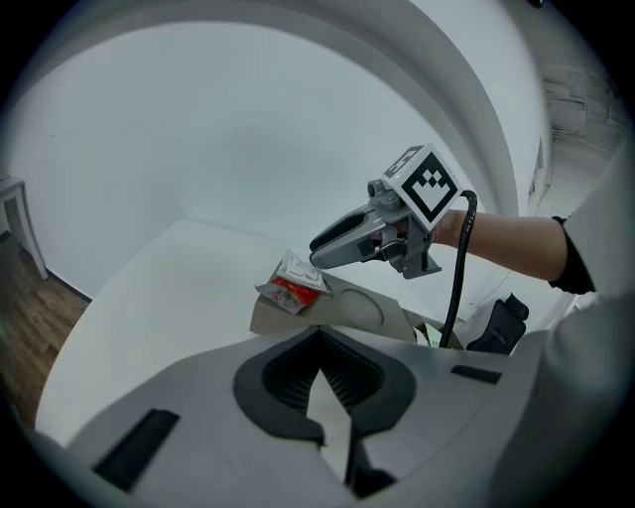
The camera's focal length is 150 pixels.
Distance of the red-and-white packet at [285, 295] from the lens?
1. 124 millimeters 2. 174 millimeters 3. 87 millimeters 4. 62 millimeters
Answer: 2.
Guess how far point [284, 306] is from the lens.
1. 343 millimeters 2. 74 millimeters 3. 160 millimeters
Answer: 3.
Looking at this photo, what's the depth of the cardboard box at [361, 307]?
1. 29 millimeters 2. 114 millimeters 3. 227 millimeters 4. 57 millimeters
Answer: 3.
Camera-wise, point [261, 334] or point [248, 270], which is closer?
1. point [248, 270] 2. point [261, 334]
Answer: 2.
How far back from the lens is point [424, 168]?
1. 194 millimeters 2. 104 millimeters
Answer: 2.
Is point [375, 158] nearer to the camera than point [231, 140], or the other way round?
1. point [231, 140] 2. point [375, 158]
Answer: 1.
From the camera's point of view, is point [196, 229] more than 170 millimeters away?
1. No 2. Yes
Answer: 2.
